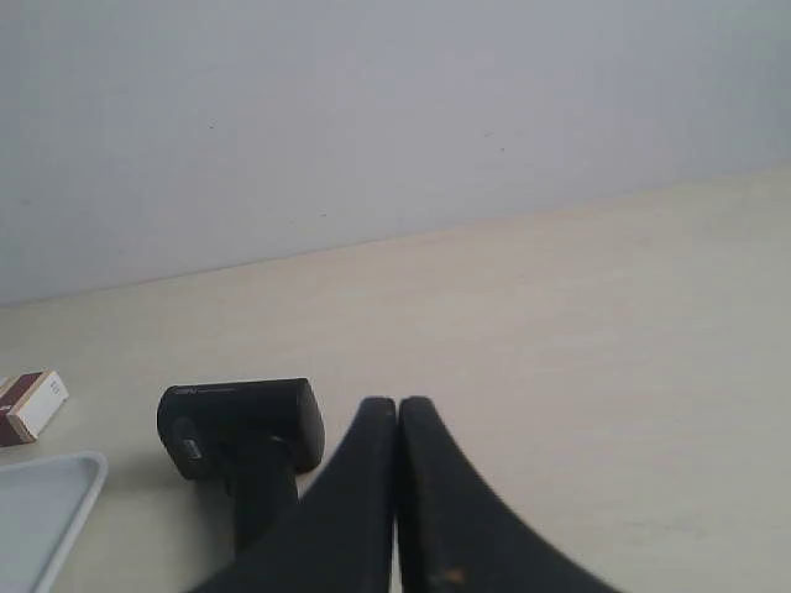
The scanner at (241, 428) lies to the gripper's left.
Projected onto the approach axis, the distance from the fingertips to the scanner at (241, 428) comes to 211 mm.
